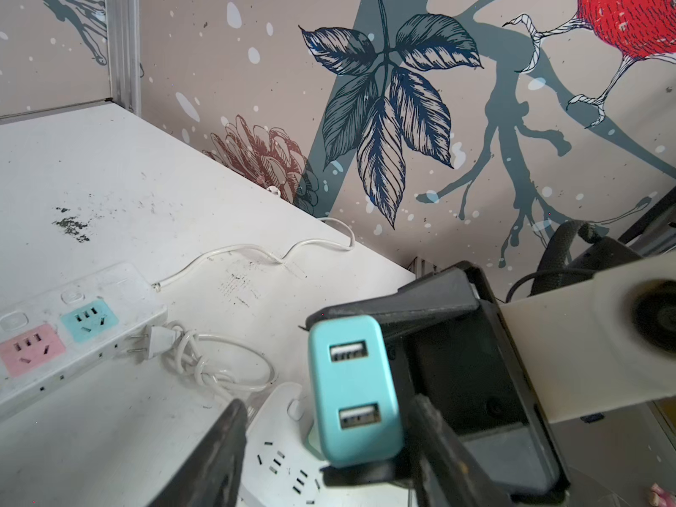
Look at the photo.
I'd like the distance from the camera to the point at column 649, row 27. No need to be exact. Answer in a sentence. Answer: The z-distance from the camera to the point at column 649, row 27 is 37 cm.
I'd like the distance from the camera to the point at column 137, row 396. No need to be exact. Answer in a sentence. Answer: The z-distance from the camera to the point at column 137, row 396 is 26 cm.
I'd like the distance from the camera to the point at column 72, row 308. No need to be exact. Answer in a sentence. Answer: The z-distance from the camera to the point at column 72, row 308 is 26 cm.
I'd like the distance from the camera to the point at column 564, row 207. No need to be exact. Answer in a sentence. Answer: The z-distance from the camera to the point at column 564, row 207 is 52 cm.
